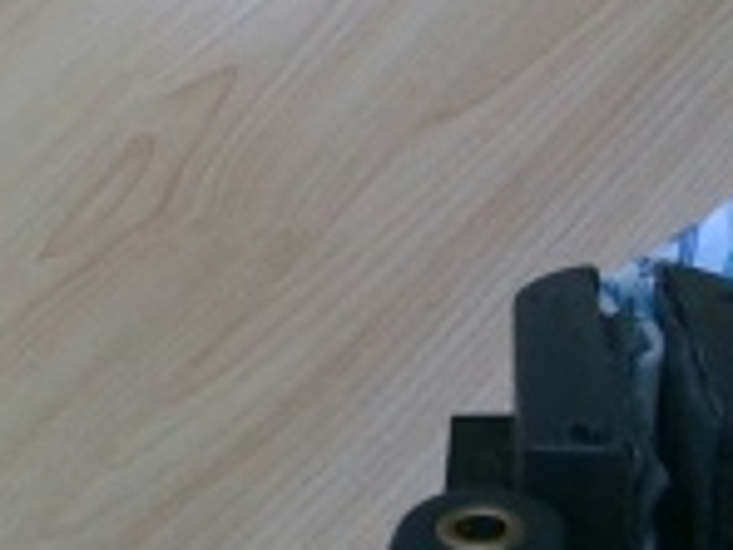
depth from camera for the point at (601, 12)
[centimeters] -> 24.7cm
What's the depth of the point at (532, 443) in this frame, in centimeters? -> 7.6cm
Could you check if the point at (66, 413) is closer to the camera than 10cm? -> No
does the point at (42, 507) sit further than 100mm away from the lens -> Yes
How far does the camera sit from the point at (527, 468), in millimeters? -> 76mm
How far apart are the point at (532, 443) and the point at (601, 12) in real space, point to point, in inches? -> 7.5in
